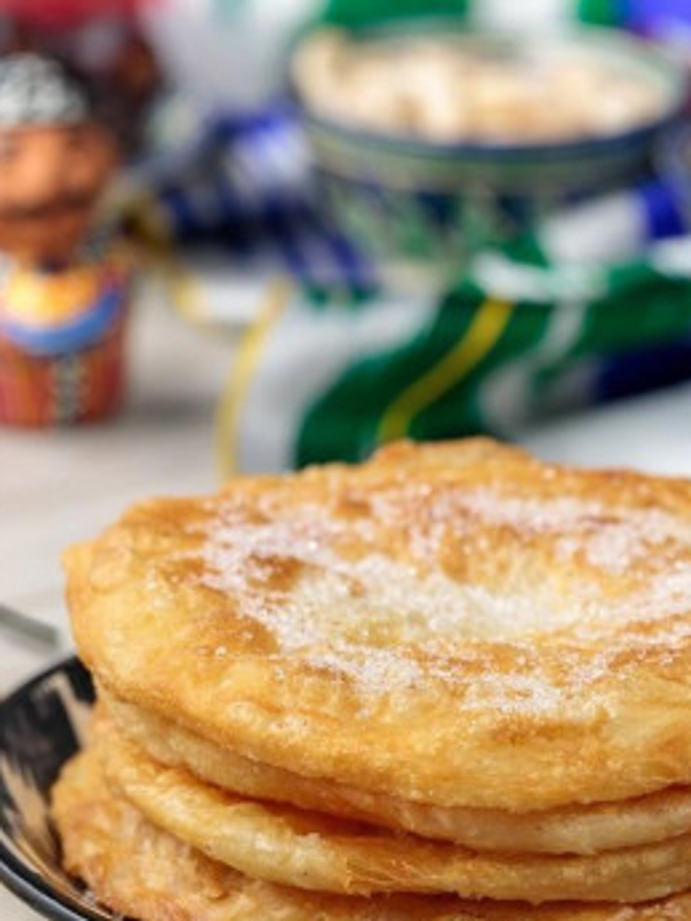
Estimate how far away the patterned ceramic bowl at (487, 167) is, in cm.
109.7
